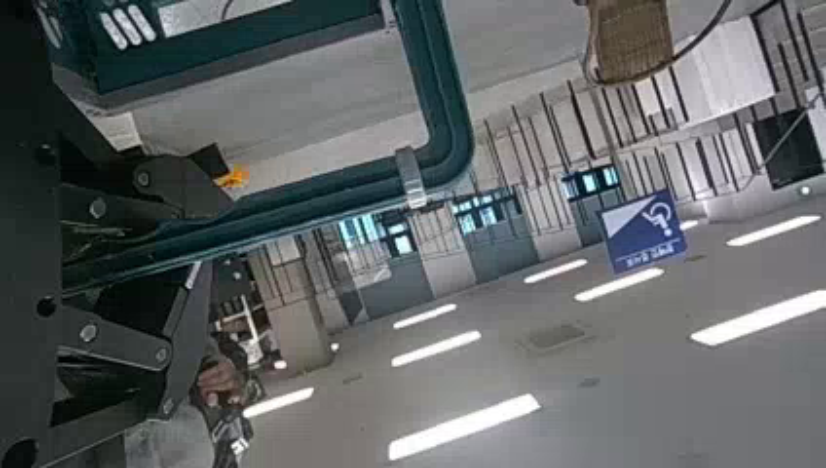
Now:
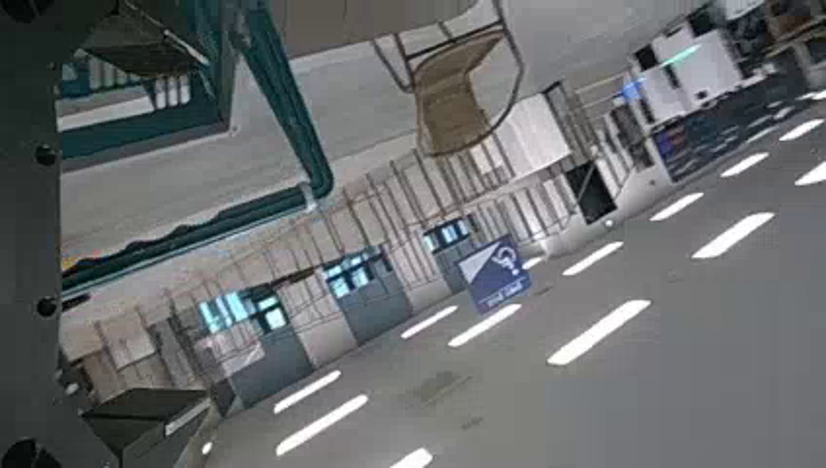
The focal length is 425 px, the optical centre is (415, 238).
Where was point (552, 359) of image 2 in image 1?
[697, 336]
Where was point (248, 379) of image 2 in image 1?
[374, 295]
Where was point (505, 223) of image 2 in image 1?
[664, 176]
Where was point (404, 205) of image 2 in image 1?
[548, 145]
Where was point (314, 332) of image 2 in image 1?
[438, 263]
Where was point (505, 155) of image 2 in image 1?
[680, 94]
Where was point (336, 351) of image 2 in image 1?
[455, 285]
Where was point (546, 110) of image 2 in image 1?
[751, 37]
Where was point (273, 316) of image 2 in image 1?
[401, 242]
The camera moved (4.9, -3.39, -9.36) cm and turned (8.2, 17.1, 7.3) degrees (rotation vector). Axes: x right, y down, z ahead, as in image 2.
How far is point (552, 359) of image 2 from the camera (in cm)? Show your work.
Match in image 1: (697, 336)
Lens distortion: small
Corrected for the turn = (697, 336) rotated by (-8.2, -17.1, -7.3) degrees = (559, 358)
Shift in x = 559 - 552 = 7 px, too small to triangulate
Estimated depth ≈ 408.6 cm
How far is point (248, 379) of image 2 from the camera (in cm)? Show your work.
Match in image 1: (374, 295)
Lens distortion: small
Corrected for the turn = (374, 295) rotated by (-8.2, -17.1, -7.3) degrees = (247, 380)
Shift in x = 247 - 248 = -1 px, too small to triangulate
Estimated depth ≈ 779.4 cm
